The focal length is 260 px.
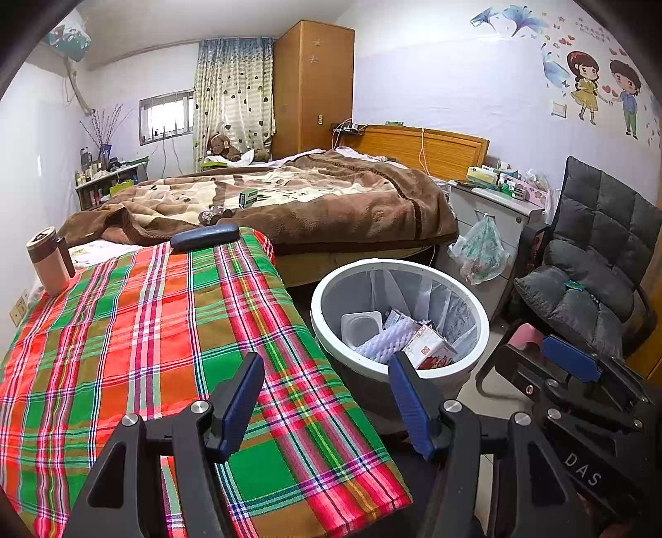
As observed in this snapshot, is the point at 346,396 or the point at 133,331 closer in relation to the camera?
the point at 346,396

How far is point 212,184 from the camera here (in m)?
1.19

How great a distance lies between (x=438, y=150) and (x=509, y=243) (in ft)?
2.71

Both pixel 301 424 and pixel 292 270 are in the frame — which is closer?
pixel 301 424

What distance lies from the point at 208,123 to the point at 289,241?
7.589 ft

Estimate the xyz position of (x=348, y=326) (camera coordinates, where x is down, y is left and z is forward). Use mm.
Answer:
(54, -30, 373)

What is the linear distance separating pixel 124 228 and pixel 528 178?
175.2 centimetres

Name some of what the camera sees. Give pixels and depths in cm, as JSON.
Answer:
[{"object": "plaid worktop", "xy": [136, 331], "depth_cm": 26.0}]

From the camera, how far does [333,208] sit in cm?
83.5

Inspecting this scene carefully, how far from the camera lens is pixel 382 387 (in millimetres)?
254

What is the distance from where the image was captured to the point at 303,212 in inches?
31.15

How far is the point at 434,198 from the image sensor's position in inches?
39.76

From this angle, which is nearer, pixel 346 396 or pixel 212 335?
pixel 346 396

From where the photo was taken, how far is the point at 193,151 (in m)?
2.14

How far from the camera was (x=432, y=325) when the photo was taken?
409 mm

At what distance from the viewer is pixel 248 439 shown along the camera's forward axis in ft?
0.57

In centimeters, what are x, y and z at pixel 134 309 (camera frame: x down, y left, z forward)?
(2.9, 28.6, 29.5)

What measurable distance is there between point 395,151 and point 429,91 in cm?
54.5
